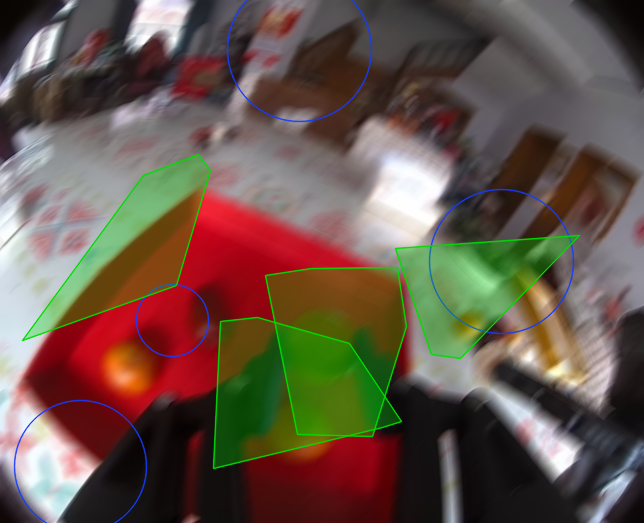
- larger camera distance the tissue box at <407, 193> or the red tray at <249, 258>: The tissue box
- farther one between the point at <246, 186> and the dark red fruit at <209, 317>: The point at <246, 186>
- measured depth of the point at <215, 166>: 0.327 metres
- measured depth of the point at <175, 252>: 0.194 metres
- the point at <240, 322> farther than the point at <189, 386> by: 0.049 metres
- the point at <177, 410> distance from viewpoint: 0.063 metres
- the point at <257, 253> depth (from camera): 0.233 metres
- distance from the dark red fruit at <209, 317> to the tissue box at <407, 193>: 0.376 metres
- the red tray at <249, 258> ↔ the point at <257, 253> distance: 0.011 metres
